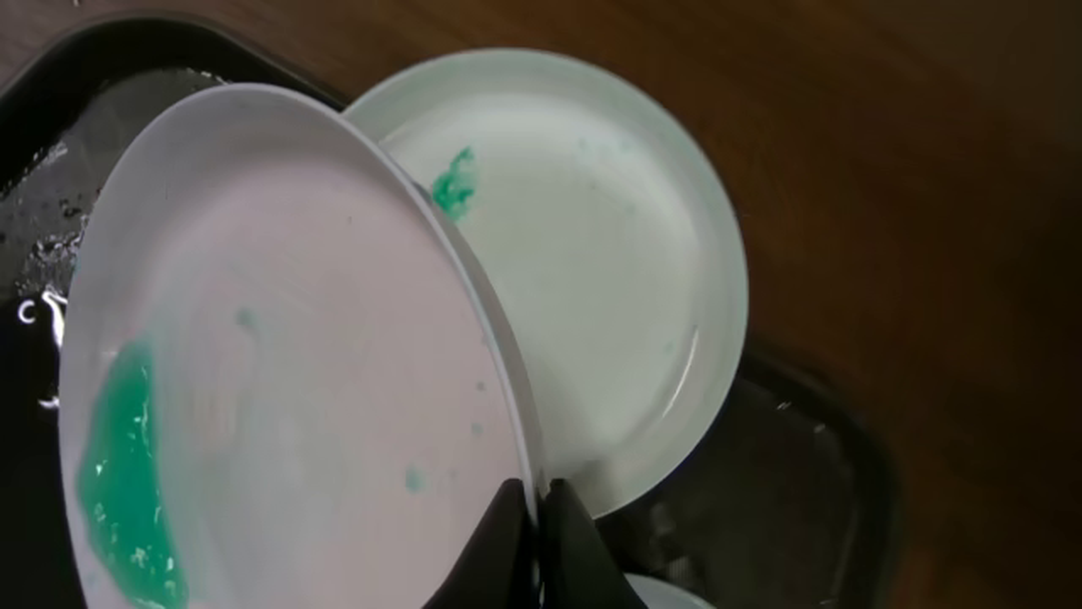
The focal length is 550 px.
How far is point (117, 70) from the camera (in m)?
0.21
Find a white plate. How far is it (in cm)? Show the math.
Pixel: (568, 176)
Edge pixels: (477, 51), (697, 439)
Size in the image = √((697 - 477)² + (439 - 51)²) = 446 px
Real size ≈ 17.4 cm
Distance from the camera = focal length × real size / size in the image = 550 × 17.4 / 446 = 21.5 cm
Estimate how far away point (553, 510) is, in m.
0.08
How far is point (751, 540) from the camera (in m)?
0.25
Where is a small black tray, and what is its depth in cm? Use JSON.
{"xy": [761, 530], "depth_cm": 25.0}
